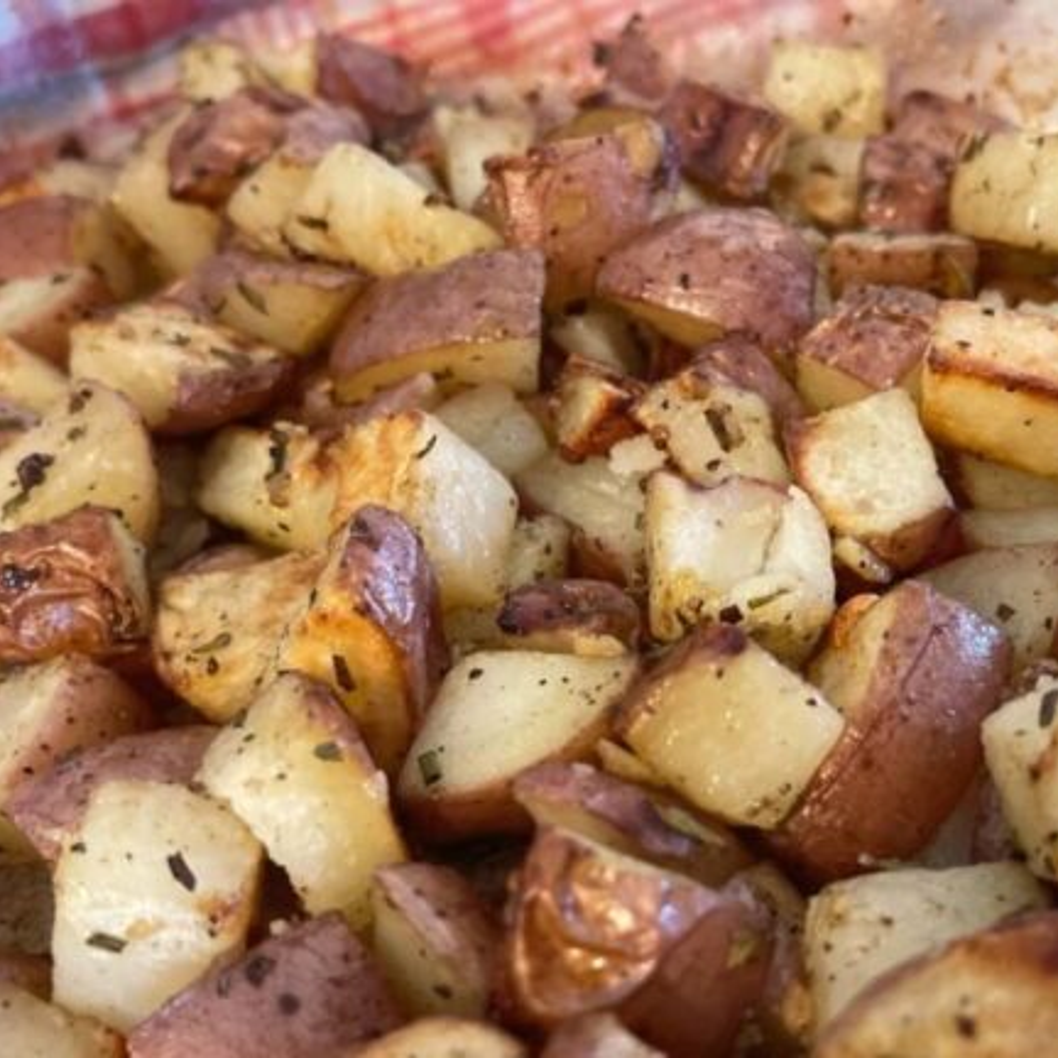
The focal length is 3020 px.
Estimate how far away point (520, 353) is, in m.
0.329
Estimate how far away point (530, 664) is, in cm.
29.0
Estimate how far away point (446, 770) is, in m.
0.283
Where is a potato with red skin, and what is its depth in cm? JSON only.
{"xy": [895, 731], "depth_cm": 27.5}
